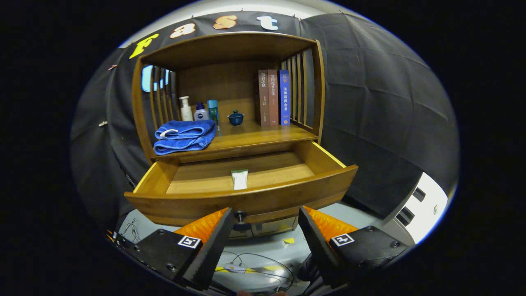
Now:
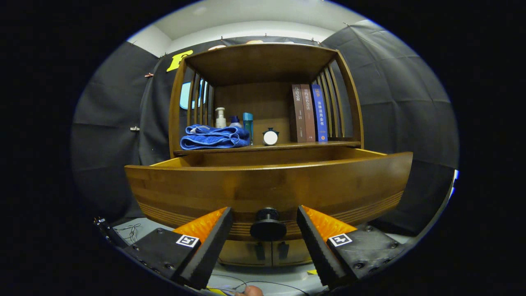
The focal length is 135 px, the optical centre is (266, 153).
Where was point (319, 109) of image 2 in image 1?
[285, 95]
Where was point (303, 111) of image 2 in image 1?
[267, 97]
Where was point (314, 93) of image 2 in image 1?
[281, 78]
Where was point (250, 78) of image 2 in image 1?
[215, 60]
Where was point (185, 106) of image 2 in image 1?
[147, 88]
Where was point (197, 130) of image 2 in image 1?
[166, 134]
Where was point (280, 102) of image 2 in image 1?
[245, 82]
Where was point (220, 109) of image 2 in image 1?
[184, 98]
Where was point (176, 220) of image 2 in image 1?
[182, 222]
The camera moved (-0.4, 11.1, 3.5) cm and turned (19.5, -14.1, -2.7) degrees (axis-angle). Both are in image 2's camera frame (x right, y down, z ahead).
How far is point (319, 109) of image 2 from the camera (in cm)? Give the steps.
Match in image 1: (285, 95)
Lens distortion: too large to triangulate
Depth ≈ 45.8 cm
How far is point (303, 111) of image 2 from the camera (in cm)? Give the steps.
Match in image 1: (267, 97)
Lens distortion: too large to triangulate
Depth ≈ 46.7 cm
